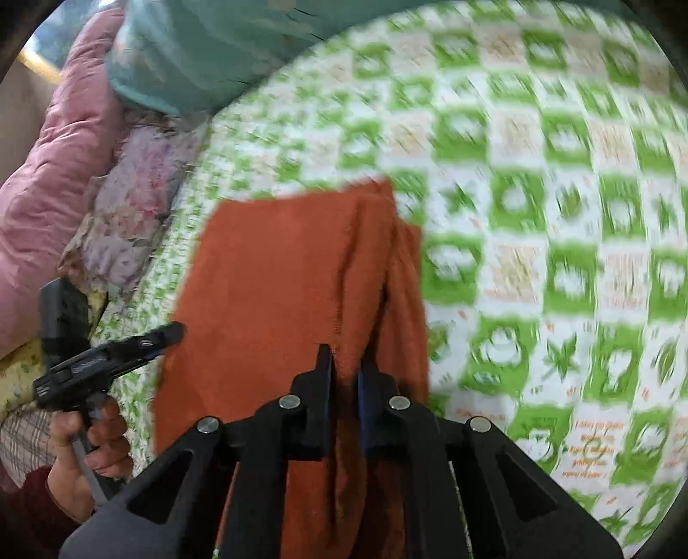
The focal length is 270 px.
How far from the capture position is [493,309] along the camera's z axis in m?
0.13

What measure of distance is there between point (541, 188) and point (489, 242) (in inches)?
2.09

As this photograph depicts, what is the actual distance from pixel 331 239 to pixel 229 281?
0.330 ft

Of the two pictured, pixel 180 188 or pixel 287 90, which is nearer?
pixel 287 90

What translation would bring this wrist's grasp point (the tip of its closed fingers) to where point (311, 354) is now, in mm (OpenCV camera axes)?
(-18, 2, 16)

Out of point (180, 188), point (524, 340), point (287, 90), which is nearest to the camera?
point (524, 340)

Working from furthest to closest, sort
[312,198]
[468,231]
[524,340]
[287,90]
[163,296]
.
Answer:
[163,296] → [287,90] → [312,198] → [468,231] → [524,340]

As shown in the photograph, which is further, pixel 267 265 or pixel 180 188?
pixel 180 188

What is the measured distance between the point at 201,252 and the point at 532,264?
0.28 meters

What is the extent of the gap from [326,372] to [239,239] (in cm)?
15.7

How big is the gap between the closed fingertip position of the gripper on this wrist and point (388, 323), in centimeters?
2.9

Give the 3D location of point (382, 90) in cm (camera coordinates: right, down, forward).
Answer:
(3.4, -16.7, 18.0)

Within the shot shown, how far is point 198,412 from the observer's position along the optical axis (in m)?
0.18

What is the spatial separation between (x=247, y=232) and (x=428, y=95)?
18.4cm

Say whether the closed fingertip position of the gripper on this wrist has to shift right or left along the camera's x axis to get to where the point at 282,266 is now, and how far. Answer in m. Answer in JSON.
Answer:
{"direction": "left", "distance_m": 0.041}

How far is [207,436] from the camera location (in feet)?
0.20

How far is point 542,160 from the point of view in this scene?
0.12 m

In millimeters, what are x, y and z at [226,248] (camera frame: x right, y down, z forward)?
(-101, -33, 218)

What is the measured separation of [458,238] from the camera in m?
0.15

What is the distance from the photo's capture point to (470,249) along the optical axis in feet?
0.47

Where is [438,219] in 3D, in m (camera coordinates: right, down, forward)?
(0.061, -0.042, 0.156)

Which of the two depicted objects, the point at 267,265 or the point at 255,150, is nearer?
the point at 267,265

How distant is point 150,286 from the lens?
0.38 metres

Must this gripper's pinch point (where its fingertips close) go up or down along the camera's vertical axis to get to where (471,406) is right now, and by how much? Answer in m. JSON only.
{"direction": "down", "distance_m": 0.029}

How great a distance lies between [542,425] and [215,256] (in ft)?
0.91

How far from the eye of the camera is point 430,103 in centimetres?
15.7

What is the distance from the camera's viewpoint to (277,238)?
0.18 m
